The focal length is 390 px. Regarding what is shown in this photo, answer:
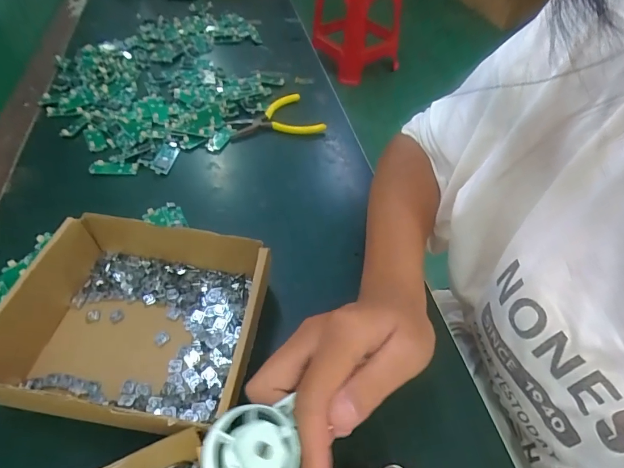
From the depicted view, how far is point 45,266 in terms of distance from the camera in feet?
0.96

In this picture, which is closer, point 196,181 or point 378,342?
point 378,342

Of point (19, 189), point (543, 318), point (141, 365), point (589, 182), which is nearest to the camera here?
point (589, 182)

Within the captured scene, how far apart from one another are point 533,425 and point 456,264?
0.13 meters

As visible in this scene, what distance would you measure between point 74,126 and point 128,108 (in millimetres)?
66

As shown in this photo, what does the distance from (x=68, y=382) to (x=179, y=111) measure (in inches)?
13.49

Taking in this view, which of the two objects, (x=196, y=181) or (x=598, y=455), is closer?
(x=598, y=455)

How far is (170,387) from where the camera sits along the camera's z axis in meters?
0.28

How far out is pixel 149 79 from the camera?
555 mm

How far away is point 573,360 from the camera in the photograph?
0.797ft

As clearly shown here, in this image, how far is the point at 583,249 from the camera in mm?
230

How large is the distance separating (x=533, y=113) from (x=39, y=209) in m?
0.44

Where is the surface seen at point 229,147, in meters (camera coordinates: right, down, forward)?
(-0.101, -0.106, 0.481)

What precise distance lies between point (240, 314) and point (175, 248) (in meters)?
0.08

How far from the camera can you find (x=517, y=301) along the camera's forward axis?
275mm

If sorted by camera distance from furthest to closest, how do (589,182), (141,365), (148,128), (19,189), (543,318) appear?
(148,128) → (19,189) → (141,365) → (543,318) → (589,182)

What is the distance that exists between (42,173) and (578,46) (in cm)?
49.4

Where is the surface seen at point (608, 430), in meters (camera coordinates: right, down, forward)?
(0.175, 0.115, 0.231)

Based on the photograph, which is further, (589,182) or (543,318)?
(543,318)

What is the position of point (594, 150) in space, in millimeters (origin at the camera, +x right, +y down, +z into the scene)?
(162, -48, 225)

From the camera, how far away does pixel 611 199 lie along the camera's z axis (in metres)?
0.22

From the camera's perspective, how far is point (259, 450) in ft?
0.53

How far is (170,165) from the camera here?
1.462ft
